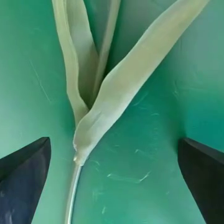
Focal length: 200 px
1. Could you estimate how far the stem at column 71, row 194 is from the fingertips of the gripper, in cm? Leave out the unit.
4.5
